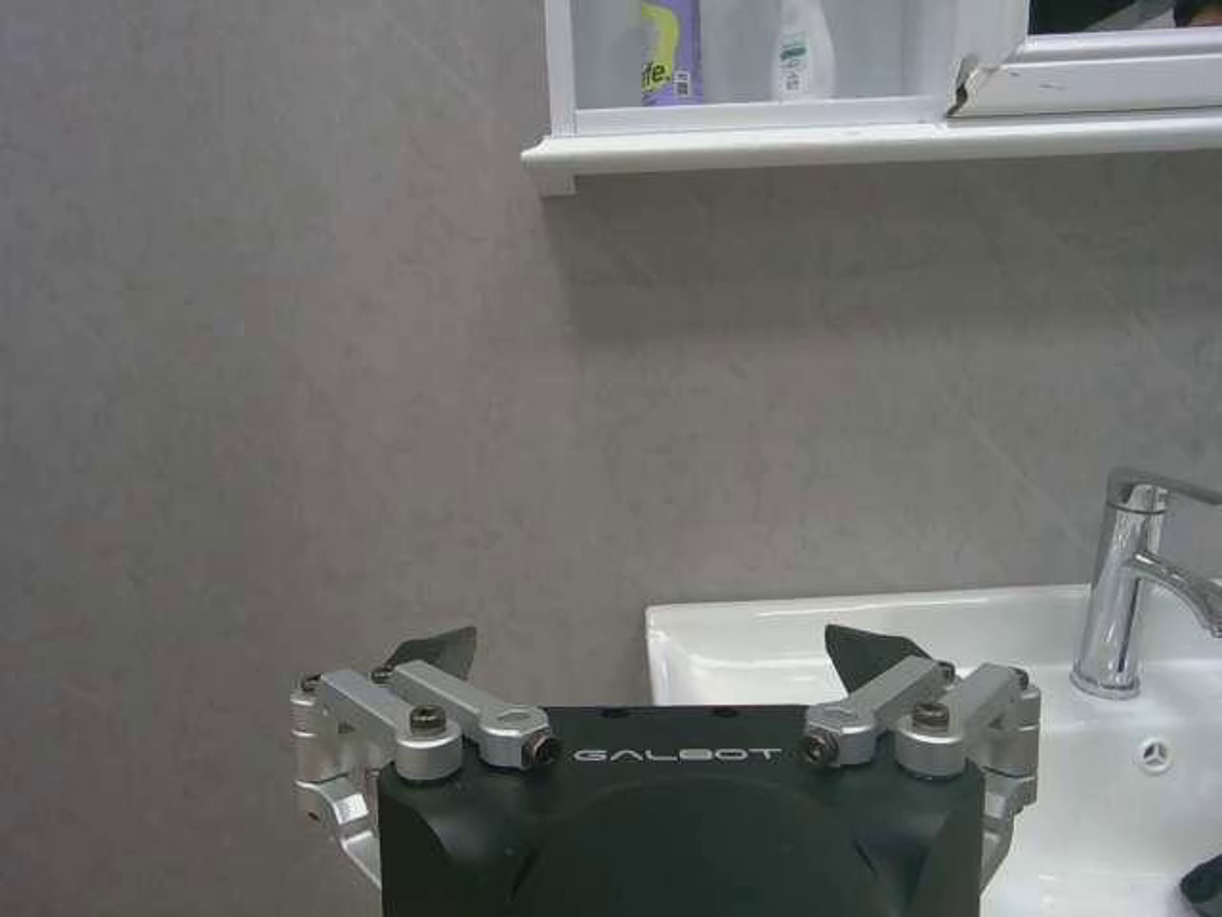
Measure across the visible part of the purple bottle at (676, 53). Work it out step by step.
True size ≈ 3.9 cm
Edge pixels: (646, 53), (699, 53)
Apparent size = 699 − 646 = 53 px
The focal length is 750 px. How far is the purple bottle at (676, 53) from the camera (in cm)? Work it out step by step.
Depth = focal length × true size ÷ apparent size = 750 × 3.9 ÷ 53 = 55.2 cm
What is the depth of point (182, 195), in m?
0.63
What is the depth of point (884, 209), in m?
0.63
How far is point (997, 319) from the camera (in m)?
0.65
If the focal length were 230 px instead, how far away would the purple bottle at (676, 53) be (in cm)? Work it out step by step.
Depth = focal length × true size ÷ apparent size = 230 × 3.9 ÷ 53 = 16.9 cm
